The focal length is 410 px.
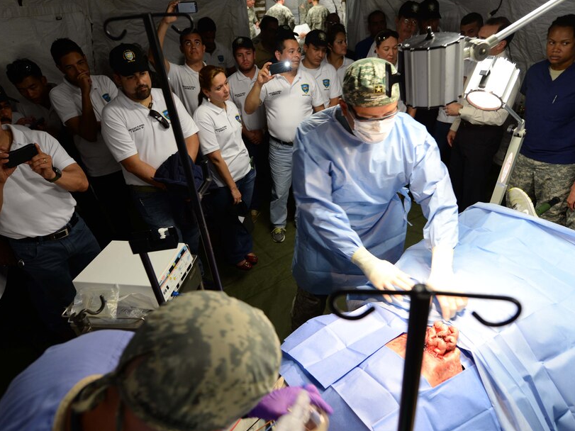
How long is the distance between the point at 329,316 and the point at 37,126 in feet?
10.6

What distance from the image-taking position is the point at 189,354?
0.74 m

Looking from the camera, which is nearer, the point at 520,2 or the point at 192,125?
the point at 192,125

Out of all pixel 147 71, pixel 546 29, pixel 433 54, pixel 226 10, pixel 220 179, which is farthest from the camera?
pixel 226 10

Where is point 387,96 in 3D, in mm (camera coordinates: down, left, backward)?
(-557, -470, -1885)

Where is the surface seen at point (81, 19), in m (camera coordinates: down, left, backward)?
(-2.19, 2.29, -4.62)

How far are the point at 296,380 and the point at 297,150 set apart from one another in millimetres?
1169

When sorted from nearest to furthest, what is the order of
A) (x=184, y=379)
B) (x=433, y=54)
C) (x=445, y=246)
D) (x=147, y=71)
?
(x=184, y=379), (x=433, y=54), (x=445, y=246), (x=147, y=71)

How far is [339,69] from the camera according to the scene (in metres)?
4.87

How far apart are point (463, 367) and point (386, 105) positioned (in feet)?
3.87

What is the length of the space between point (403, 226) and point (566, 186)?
6.46 feet

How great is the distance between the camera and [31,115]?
12.5 feet

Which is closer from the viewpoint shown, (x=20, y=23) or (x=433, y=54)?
(x=433, y=54)

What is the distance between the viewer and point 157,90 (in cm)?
319

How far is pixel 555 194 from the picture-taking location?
351 cm

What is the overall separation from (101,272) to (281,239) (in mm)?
2219

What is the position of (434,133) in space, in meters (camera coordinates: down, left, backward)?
(-0.97, -1.74, -4.74)

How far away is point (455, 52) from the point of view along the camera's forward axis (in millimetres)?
1245

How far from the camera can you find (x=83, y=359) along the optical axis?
110 centimetres

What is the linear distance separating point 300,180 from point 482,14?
4.32m

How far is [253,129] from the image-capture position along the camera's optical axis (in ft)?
14.3

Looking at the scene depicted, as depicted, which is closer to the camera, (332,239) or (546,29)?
(332,239)

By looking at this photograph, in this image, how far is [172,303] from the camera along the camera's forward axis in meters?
0.84
